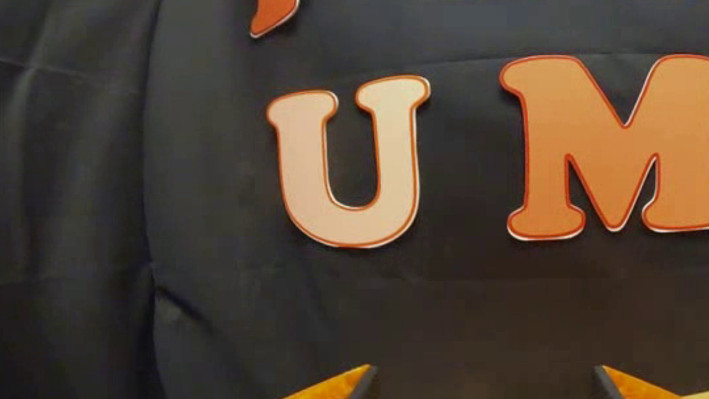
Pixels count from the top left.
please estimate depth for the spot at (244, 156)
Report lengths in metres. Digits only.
0.827
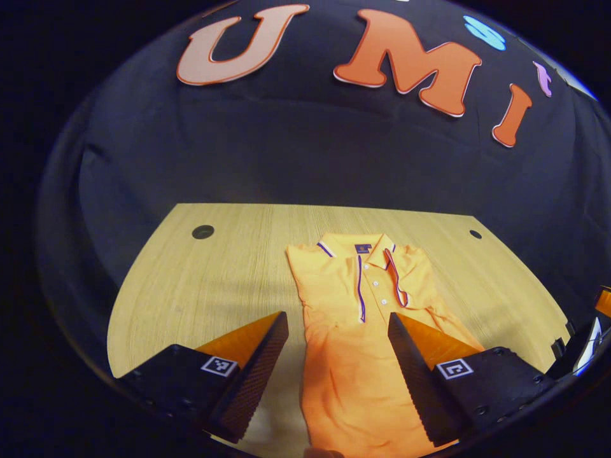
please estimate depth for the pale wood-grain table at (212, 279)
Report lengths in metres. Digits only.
0.327
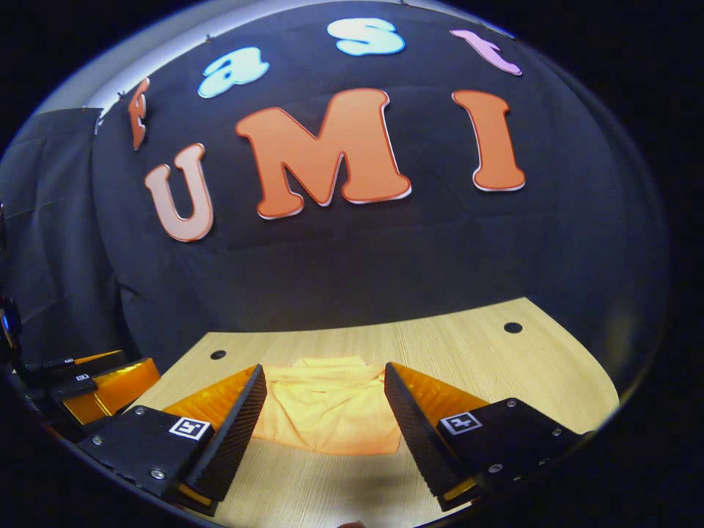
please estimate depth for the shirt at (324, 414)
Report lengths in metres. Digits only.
0.334
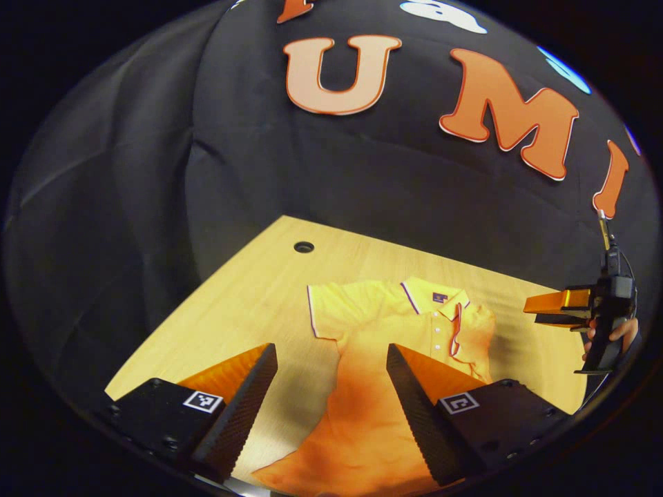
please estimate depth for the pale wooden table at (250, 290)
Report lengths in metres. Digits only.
0.443
